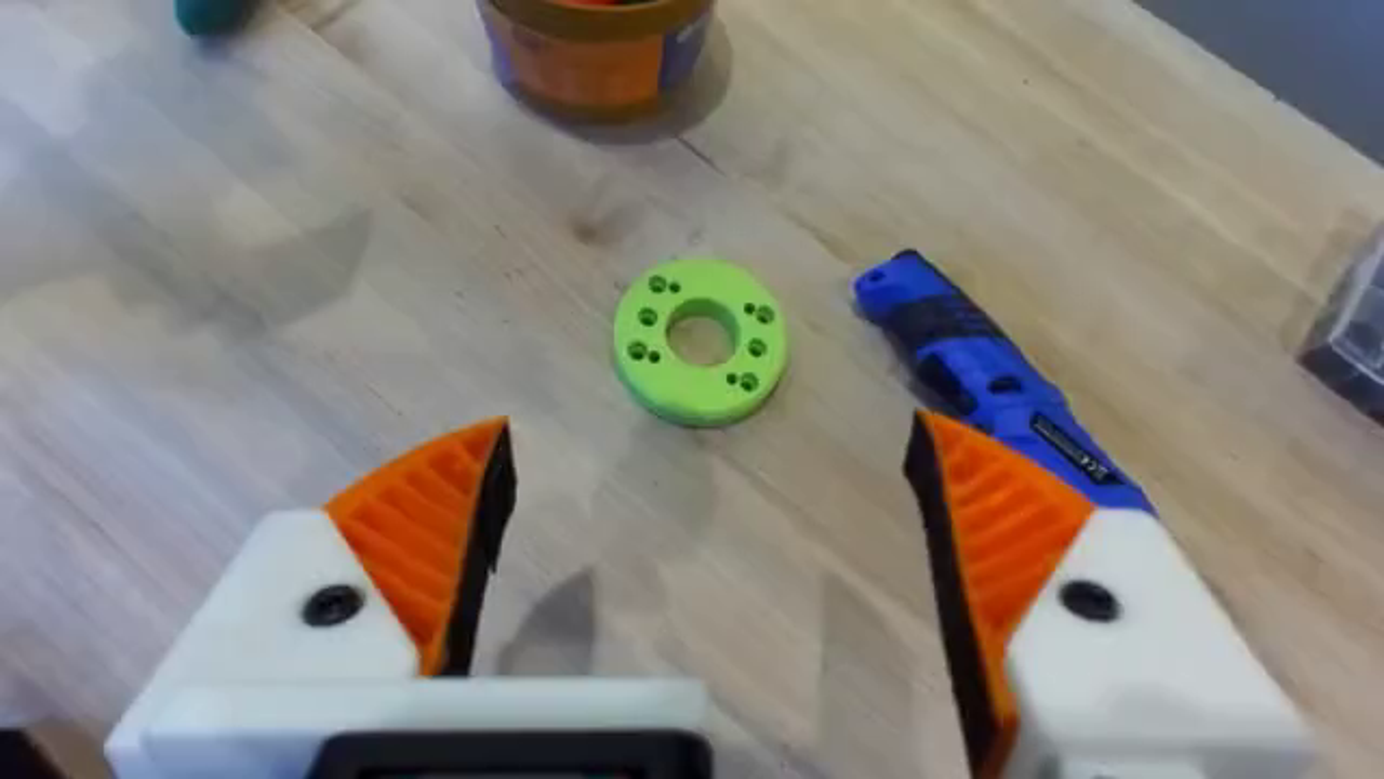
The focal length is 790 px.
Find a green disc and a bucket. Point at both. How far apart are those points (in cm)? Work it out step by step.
Green disc: pixel (703, 397), depth ≈ 38.7 cm
Bucket: pixel (593, 61), depth ≈ 39.3 cm
Offset in the image plane ≈ 17.6 cm
Depth offset = 39.3 − 38.7 = 0.6 cm
Distance = √(offset in the image plane² + depth offset²) = √(17.6² + 0.6²) = 17.6 cm
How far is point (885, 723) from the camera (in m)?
0.362
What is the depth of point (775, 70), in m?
0.490
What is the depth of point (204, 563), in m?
0.354
